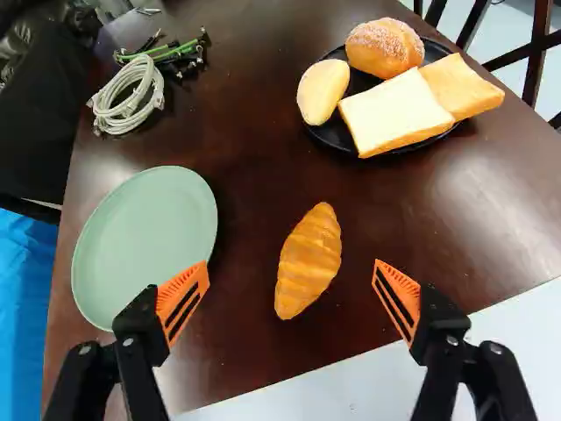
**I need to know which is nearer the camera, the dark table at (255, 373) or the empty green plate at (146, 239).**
dark table

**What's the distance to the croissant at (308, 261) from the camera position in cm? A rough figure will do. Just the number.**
22

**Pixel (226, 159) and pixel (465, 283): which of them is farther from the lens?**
pixel (226, 159)

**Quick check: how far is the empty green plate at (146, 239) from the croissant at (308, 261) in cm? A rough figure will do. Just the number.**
27

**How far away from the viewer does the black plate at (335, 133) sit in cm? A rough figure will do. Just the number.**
32

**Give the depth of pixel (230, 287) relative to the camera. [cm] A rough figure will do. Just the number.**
28

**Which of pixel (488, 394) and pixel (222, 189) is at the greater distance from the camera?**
pixel (222, 189)

